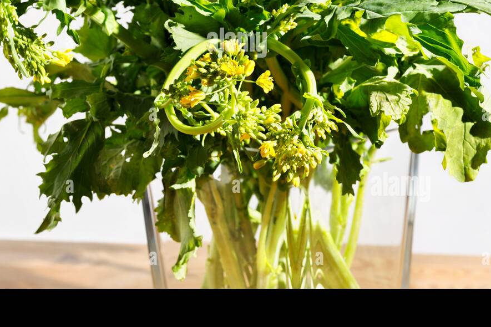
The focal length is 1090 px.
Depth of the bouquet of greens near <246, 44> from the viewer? About 587 millimeters.
